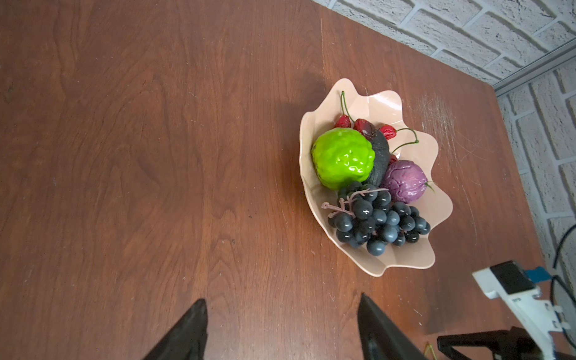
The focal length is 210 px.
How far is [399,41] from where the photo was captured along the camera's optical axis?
532 mm

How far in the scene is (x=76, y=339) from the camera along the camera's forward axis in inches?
7.01

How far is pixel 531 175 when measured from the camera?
583 mm

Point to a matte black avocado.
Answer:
(379, 156)

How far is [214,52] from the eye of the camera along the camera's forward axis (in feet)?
1.03

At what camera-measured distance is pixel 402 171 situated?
302 millimetres

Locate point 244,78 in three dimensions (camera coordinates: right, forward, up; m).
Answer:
(-0.066, 0.320, 0.143)

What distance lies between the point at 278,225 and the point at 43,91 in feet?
0.96

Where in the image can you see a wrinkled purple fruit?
(405,182)

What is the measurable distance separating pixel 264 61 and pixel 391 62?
31.1 cm

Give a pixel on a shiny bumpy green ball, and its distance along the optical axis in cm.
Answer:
(342, 159), 26.0 cm

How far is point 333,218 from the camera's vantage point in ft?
0.78

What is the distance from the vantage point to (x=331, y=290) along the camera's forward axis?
0.28 m

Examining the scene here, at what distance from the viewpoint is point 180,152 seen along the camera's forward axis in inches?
10.06

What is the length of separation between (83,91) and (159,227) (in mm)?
168

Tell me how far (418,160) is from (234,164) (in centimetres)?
30.4

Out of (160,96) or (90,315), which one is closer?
(90,315)

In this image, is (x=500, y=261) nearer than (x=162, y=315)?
No

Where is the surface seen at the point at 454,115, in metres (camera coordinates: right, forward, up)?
(0.408, 0.523, 0.145)

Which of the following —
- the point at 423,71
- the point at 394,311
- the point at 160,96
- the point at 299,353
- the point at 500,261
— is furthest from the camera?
the point at 423,71
